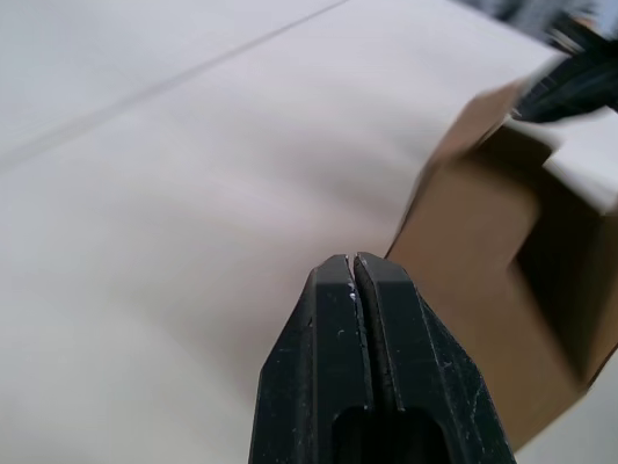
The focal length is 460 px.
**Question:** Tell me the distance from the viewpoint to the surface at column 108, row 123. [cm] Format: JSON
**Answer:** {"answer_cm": 24.0}

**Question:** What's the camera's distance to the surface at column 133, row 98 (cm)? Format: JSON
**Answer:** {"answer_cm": 25.4}

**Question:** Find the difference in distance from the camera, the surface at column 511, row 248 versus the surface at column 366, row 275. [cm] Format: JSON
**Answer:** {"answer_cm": 5.8}

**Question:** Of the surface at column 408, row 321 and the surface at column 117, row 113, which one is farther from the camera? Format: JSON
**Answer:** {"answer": "surface at column 117, row 113"}

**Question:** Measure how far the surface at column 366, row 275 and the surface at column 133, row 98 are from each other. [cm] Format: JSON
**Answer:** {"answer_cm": 22.3}

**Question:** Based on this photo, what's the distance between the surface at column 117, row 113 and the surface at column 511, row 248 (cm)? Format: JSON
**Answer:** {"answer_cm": 21.0}

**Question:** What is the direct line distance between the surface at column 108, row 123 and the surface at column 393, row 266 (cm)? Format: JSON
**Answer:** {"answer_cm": 21.1}

